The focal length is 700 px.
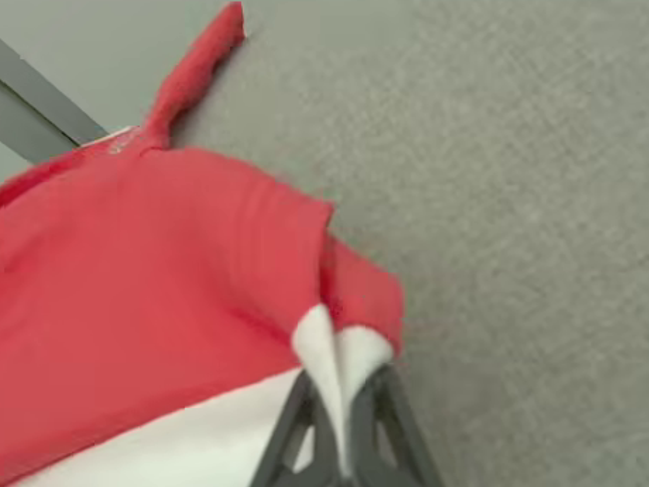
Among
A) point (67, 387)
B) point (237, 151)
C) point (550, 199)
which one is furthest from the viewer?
point (237, 151)

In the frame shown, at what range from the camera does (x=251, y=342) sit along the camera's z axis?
0.175m

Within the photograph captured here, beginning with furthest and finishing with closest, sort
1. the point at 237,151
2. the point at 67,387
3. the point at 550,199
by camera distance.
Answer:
the point at 237,151 → the point at 67,387 → the point at 550,199

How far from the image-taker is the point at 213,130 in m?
0.292

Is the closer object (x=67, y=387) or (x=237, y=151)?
(x=67, y=387)

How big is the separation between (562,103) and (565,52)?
2.0 centimetres

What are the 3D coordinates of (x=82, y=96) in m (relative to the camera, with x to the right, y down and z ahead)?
(-0.215, -0.129, 0.637)

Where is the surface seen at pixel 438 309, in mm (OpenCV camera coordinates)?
(29, 17, 176)

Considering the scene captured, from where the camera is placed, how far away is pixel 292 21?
314mm

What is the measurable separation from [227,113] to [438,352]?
164 millimetres

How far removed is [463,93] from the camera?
220mm

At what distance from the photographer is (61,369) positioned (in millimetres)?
204

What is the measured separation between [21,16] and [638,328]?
572 millimetres

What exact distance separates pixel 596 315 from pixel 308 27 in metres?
0.193

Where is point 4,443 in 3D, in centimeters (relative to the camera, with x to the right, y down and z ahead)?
(-9.3, 5.9, 19.7)

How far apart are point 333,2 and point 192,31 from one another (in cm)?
34.6

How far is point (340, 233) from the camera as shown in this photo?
211mm

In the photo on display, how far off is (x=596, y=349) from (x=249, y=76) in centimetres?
20.2

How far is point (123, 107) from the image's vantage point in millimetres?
652

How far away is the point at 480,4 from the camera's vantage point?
0.799 ft

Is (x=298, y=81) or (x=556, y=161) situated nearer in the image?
(x=556, y=161)

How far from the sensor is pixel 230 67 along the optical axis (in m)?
0.321

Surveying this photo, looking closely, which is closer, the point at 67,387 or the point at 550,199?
the point at 550,199
